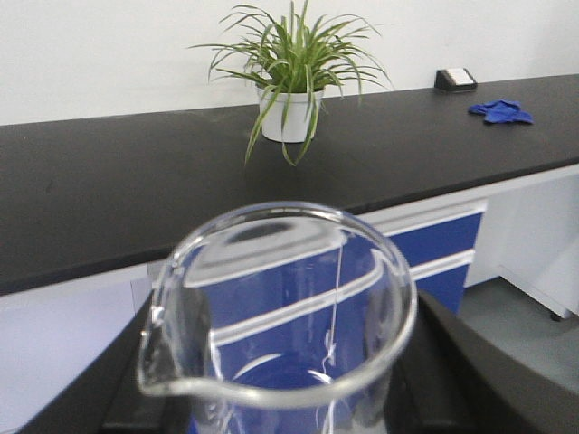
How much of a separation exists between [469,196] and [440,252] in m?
0.151

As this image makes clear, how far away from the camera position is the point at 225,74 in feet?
4.404

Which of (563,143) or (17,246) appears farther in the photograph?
(563,143)

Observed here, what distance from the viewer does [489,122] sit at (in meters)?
1.400

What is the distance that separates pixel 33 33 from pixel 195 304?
1214 mm

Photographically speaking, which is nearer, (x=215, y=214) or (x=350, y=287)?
(x=350, y=287)

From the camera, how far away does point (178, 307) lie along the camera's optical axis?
105 mm

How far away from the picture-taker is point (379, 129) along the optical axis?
4.218 feet

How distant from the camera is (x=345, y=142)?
3.863 feet

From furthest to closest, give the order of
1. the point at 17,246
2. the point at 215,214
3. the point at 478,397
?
the point at 215,214 > the point at 17,246 > the point at 478,397

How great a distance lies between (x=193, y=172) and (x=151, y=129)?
308 millimetres

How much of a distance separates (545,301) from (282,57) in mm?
1471

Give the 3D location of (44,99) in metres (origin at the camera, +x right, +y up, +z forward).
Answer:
(-0.623, 0.262, 1.156)

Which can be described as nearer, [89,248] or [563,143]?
[89,248]

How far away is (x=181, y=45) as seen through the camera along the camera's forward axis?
1.251 meters

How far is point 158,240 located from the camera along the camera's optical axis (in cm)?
71.9

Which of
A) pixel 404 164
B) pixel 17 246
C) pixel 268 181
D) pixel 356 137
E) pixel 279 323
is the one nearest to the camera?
pixel 279 323

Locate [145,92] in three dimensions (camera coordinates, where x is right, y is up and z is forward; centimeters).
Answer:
(-40.2, 30.7, 126.0)

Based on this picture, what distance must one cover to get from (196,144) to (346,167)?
378mm

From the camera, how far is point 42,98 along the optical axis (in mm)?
1152

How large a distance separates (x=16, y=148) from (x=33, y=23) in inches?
11.87

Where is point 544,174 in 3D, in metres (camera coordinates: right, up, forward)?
(0.632, 0.070, 1.124)

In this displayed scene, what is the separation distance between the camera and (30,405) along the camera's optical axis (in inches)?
38.64
